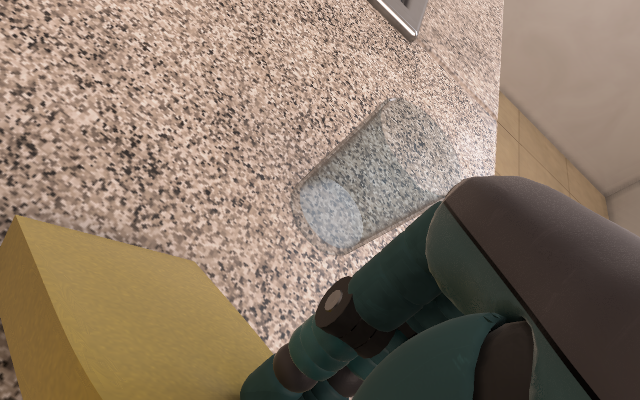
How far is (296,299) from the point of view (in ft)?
1.098

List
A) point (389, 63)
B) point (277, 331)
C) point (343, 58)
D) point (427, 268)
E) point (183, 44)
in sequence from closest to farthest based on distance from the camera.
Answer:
1. point (427, 268)
2. point (277, 331)
3. point (183, 44)
4. point (343, 58)
5. point (389, 63)

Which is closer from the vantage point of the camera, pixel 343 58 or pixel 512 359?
pixel 512 359

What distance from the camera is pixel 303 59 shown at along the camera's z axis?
1.529ft

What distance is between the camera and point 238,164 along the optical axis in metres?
0.359

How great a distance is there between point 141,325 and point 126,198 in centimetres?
12.9

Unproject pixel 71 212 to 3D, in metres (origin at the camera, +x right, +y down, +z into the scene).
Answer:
(-0.117, 0.006, 0.271)

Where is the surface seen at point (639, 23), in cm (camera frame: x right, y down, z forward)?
(164.5, -90.9, 295.4)

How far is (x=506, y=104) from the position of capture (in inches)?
131.60

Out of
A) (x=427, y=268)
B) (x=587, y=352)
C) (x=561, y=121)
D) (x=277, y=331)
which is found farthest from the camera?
(x=561, y=121)

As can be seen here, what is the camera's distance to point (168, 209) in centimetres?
30.8

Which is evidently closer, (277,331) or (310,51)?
(277,331)

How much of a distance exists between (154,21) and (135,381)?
0.285 m

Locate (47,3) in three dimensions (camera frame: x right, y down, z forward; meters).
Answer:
(-0.154, -0.111, 0.324)

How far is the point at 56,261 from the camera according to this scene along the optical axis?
0.193 metres

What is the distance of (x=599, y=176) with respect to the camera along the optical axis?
3576mm

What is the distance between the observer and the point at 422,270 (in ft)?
0.441

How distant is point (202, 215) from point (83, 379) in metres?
0.183

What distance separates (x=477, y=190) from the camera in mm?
118

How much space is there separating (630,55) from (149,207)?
3.363 m

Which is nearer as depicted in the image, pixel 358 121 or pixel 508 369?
pixel 508 369

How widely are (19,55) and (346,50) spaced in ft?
0.962

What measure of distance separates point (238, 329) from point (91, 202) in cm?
11.4
